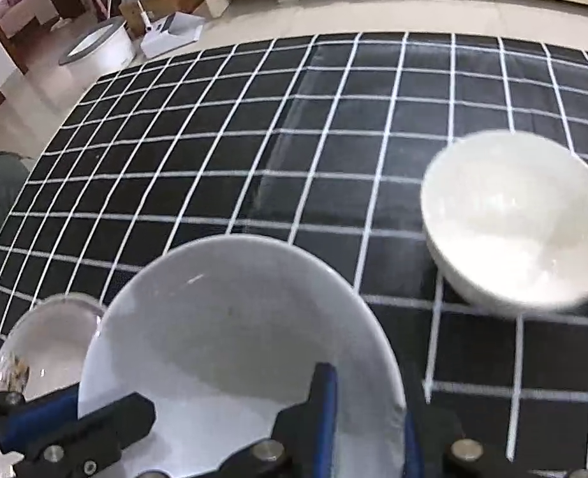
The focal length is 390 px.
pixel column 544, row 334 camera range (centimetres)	18.3
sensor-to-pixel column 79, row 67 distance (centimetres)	131.8
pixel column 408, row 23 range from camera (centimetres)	112.3
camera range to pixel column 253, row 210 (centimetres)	28.4
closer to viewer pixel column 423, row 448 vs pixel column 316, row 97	pixel column 423, row 448
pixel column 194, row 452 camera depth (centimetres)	13.2
